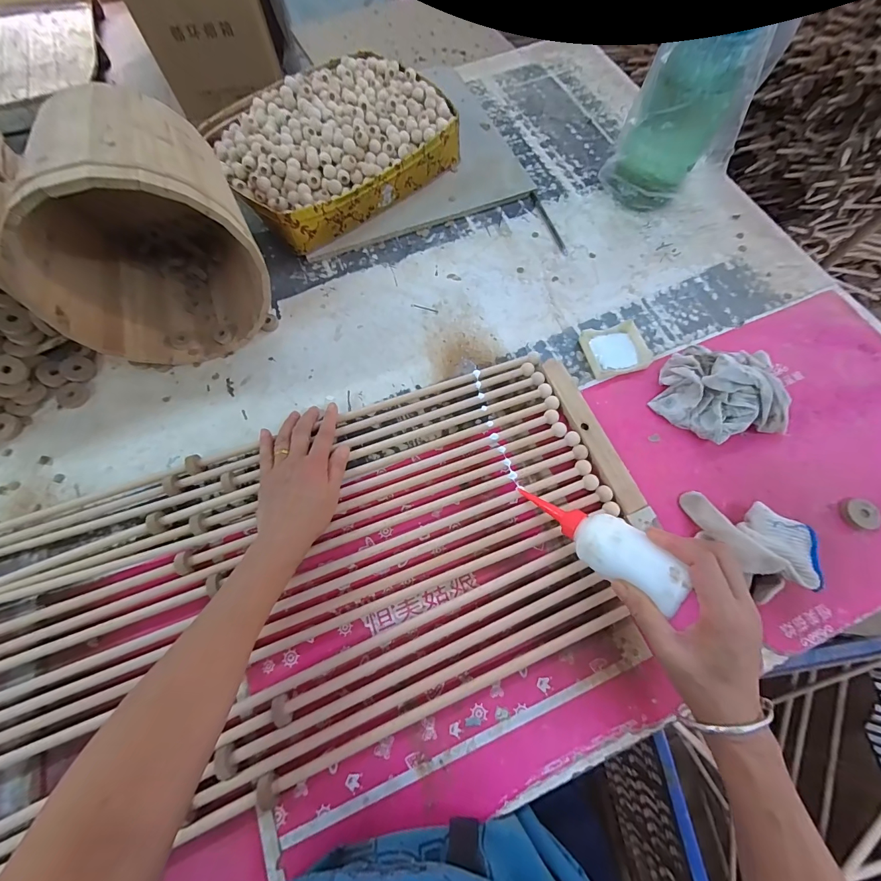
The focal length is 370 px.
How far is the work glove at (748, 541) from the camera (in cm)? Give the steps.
Opposite edges: (679, 497), (820, 590)
True size ≈ 18.2 cm
Size in pixels = √((820 - 679)² + (590 - 497)²) = 169 px
Distance = focal length × true size / size in pixels = 370 × 18.2 / 169 = 39.8 cm
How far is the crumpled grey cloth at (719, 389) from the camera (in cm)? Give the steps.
Opposite edges: (648, 402), (791, 401)
True size ≈ 17.4 cm
Size in pixels = √((791 - 648)² + (402 - 401)²) = 143 px
Distance = focal length × true size / size in pixels = 370 × 17.4 / 143 = 45.0 cm
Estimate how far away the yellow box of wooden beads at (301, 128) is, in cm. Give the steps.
Opposite edges: (237, 196), (435, 85)
True size ≈ 37.3 cm
Size in pixels = √((435 - 237)² + (196 - 85)²) = 227 px
Distance = focal length × true size / size in pixels = 370 × 37.3 / 227 = 60.8 cm
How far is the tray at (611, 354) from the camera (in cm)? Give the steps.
Opposite edges: (585, 357), (644, 341)
True size ≈ 8.5 cm
Size in pixels = √((644 - 585)² + (357 - 341)²) = 61 px
Distance = focal length × true size / size in pixels = 370 × 8.5 / 61 = 51.6 cm
